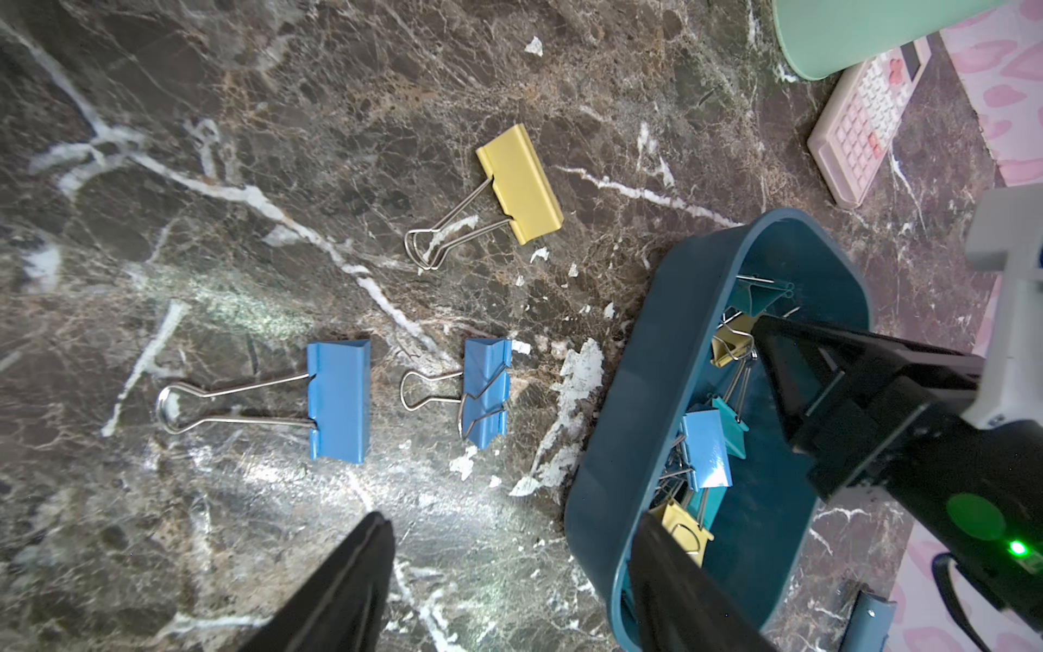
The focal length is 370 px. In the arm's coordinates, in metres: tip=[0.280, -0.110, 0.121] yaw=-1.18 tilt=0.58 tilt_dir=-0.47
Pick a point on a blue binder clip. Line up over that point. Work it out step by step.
Blue binder clip: at (338, 361)
Where the gripper would land: (417, 408)
Gap right in the picture ≈ -0.036 m
Gap up in the picture ≈ 0.029 m
Picture right, in the arm's axes = (cos(yaw), sin(yaw)) = (cos(-1.18), sin(-1.18)) = (0.381, -0.925)
Picture up, in the arm's axes = (-sin(yaw), cos(yaw)) = (0.925, 0.381)
Move = gap right · picture right + gap up · picture up = -0.036 · (0.381, -0.925) + 0.029 · (0.925, 0.381) = (0.013, 0.044) m
Target = tip + move = (0.280, -0.110) + (0.013, 0.044) = (0.293, -0.066) m
Distance to move = √(0.013² + 0.044²) = 0.046 m
Lined up already (within 0.02 m)? 0.046 ≥ 0.02, so no
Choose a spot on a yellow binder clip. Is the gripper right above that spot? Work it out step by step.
Yellow binder clip: at (508, 159)
Where the gripper would land: (417, 408)
Gap right in the picture ≈ 0.043 m
Gap up in the picture ≈ 0.118 m
Picture right, in the arm's axes = (cos(yaw), sin(yaw)) = (cos(-1.18), sin(-1.18)) = (0.381, -0.925)
Picture up, in the arm's axes = (-sin(yaw), cos(yaw)) = (0.925, 0.381)
Move = gap right · picture right + gap up · picture up = 0.043 · (0.381, -0.925) + 0.118 · (0.925, 0.381) = (0.126, 0.005) m
Target = tip + move = (0.280, -0.110) + (0.126, 0.005) = (0.406, -0.105) m
Distance to move = √(0.126² + 0.005²) = 0.126 m
Lined up (within 0.02 m)? 0.126 ≥ 0.02, so no
